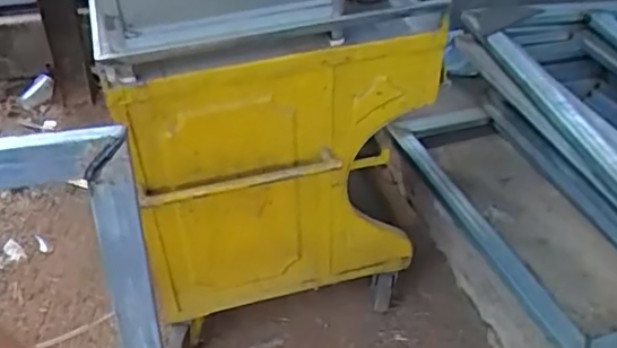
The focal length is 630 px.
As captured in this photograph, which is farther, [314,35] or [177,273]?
[177,273]

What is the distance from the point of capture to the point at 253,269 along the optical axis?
1.447 m

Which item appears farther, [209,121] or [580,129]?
[580,129]

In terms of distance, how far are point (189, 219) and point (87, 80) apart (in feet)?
3.908

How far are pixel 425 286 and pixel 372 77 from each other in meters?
0.769

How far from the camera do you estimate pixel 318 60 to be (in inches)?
45.04

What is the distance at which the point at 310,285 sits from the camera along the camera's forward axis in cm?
155.4

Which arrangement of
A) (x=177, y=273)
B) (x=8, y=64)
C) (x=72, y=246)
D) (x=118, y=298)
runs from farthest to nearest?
(x=8, y=64) > (x=72, y=246) > (x=177, y=273) > (x=118, y=298)

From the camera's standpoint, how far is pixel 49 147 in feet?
2.576

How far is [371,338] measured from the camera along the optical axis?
1583 mm

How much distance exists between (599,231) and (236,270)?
93.1 cm

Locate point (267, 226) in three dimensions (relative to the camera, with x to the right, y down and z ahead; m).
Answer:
(-0.089, 0.113, 1.361)

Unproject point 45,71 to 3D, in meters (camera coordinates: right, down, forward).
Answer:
(-0.953, -0.371, 2.269)

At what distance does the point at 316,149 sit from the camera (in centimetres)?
125.3

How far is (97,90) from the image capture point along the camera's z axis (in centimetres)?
226.3

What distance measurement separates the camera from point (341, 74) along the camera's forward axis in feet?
3.862

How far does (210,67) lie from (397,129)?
0.978 metres

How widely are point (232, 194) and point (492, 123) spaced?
1095 mm

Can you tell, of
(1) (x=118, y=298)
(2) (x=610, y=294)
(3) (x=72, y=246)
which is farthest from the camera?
(3) (x=72, y=246)

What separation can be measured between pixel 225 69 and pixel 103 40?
0.690 feet

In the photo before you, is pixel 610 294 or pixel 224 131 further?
pixel 610 294

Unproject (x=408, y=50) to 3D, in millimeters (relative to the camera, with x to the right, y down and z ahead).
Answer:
(187, -231, 1192)

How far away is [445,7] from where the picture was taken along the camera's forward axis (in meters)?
1.183
